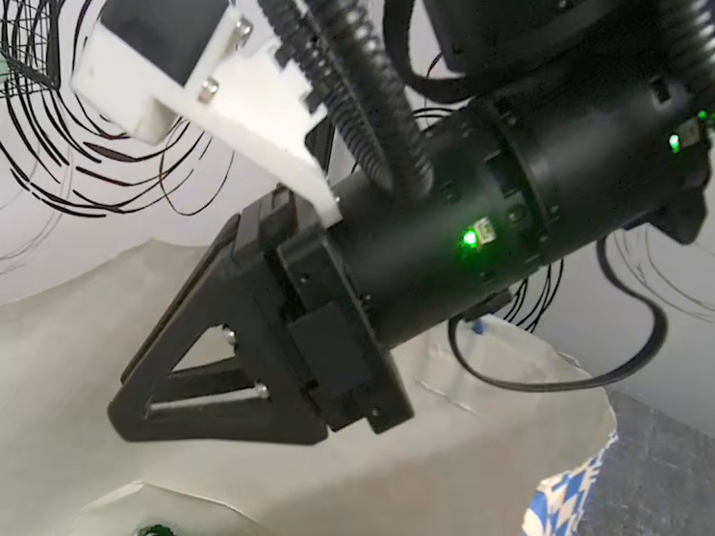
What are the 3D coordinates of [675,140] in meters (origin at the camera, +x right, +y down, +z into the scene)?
(0.086, -0.031, 0.213)

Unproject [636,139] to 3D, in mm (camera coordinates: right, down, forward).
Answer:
(76, -31, 211)

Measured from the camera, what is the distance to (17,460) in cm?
32.3

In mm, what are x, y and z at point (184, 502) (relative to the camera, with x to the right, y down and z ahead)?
(-127, 161, 440)

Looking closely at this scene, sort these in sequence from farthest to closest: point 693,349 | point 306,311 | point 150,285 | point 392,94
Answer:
point 693,349
point 150,285
point 306,311
point 392,94

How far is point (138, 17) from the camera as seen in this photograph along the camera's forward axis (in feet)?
0.57

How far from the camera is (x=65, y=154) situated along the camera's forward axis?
2.077 feet

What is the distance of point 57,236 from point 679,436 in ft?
2.20

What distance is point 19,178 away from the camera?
0.59 m

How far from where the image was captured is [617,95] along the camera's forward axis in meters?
0.21

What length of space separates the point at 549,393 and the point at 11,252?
1.703 feet

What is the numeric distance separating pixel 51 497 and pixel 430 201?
0.980 ft

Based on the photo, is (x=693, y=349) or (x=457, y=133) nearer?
(x=457, y=133)

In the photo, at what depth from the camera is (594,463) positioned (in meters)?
0.26

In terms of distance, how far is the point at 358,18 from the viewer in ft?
0.49

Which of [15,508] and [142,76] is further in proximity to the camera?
[15,508]

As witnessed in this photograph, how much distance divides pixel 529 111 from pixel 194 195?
64.5 centimetres

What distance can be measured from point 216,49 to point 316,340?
84mm

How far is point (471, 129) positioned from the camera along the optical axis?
21.9 centimetres

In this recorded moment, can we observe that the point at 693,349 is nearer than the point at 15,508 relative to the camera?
No

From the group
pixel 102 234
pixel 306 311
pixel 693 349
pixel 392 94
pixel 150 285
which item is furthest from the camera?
pixel 693 349

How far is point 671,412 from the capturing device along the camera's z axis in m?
0.80

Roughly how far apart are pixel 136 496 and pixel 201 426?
0.25 meters
